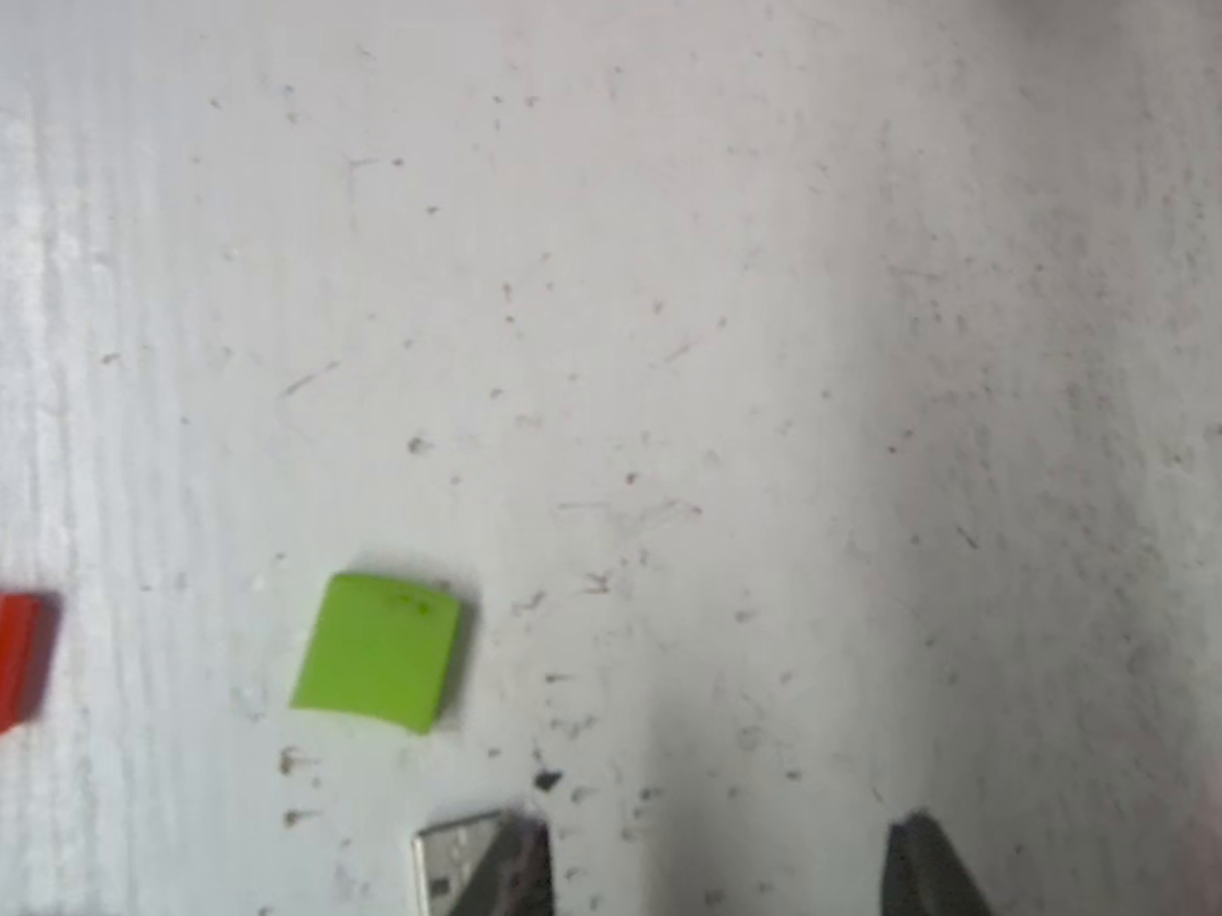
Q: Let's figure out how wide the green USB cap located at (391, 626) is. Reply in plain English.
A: The span of the green USB cap located at (391, 626) from edge to edge is 0.7 in.
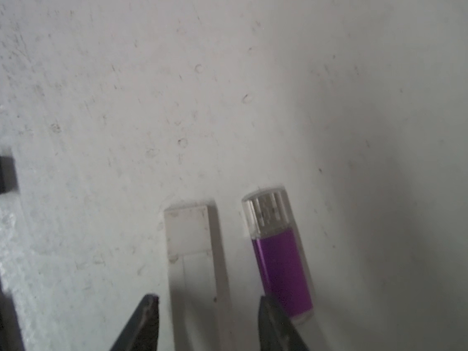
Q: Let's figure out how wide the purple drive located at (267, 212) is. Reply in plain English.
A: The span of the purple drive located at (267, 212) from edge to edge is 0.7 in.
